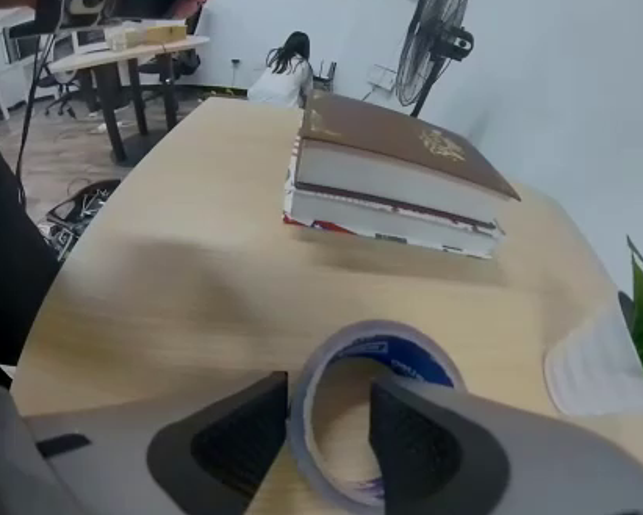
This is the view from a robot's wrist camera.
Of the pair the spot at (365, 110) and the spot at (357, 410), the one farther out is the spot at (365, 110).
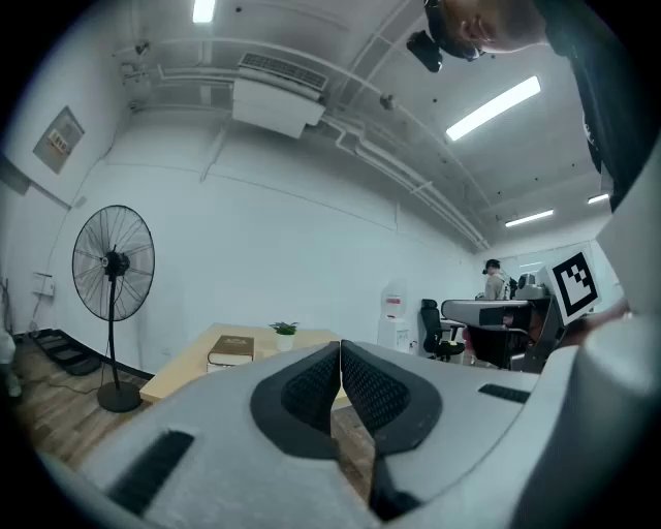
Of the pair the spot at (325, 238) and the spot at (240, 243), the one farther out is the spot at (325, 238).
